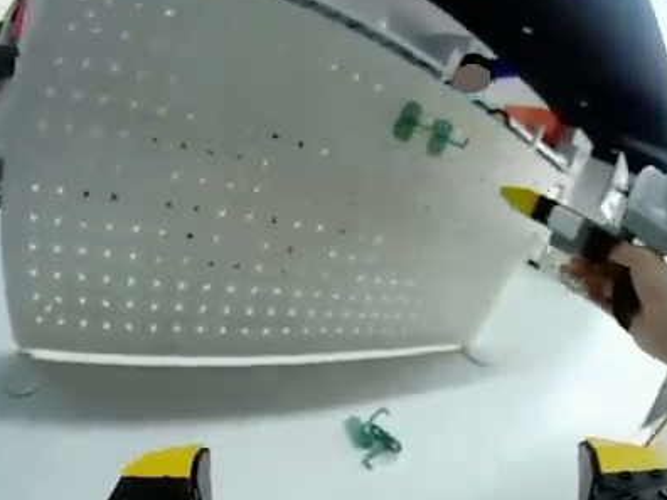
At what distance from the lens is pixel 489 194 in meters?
0.463

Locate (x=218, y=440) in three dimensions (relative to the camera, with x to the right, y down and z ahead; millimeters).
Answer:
(-114, 172, 288)

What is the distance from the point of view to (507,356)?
0.652 meters

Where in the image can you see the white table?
(49,425)

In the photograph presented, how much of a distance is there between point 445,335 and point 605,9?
2984 millimetres

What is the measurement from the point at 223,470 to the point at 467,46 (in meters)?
3.234

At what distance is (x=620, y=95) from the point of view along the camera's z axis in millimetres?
2624

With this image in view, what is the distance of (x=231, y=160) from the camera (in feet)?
0.977

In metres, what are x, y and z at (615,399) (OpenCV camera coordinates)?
(0.654, 0.347, 0.593)

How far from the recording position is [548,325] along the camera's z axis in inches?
36.71

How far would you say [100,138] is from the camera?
0.235 meters

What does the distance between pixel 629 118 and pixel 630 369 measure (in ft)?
12.326

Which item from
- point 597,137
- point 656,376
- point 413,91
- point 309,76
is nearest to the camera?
point 309,76

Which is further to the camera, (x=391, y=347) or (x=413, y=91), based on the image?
(x=391, y=347)

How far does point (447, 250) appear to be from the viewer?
0.475m

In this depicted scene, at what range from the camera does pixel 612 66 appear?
2299mm

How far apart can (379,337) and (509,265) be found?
0.275 meters

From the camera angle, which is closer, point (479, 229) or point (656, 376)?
point (479, 229)
